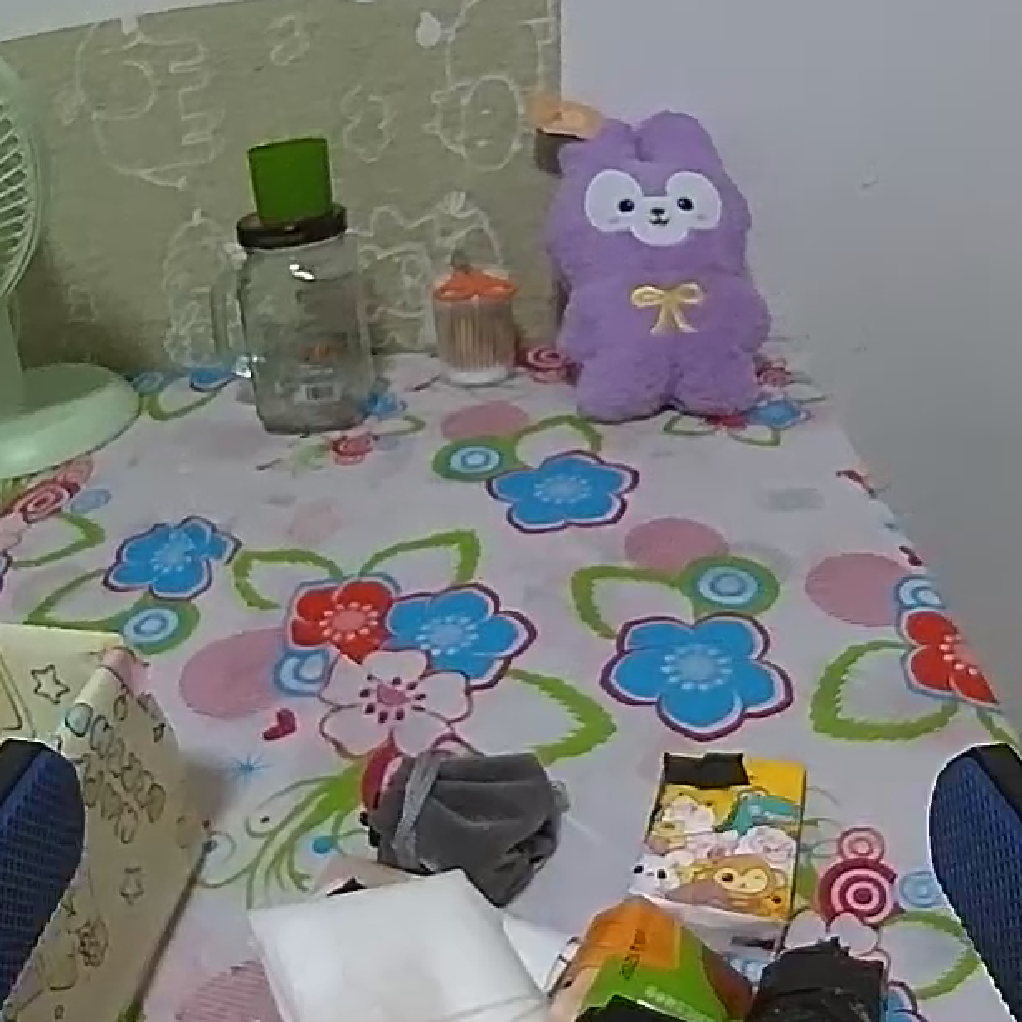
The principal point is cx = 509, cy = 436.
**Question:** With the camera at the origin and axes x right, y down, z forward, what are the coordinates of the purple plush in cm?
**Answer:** (10.1, -12.0, 63.8)

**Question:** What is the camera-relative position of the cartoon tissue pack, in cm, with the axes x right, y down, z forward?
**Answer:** (7.2, 12.3, 30.6)

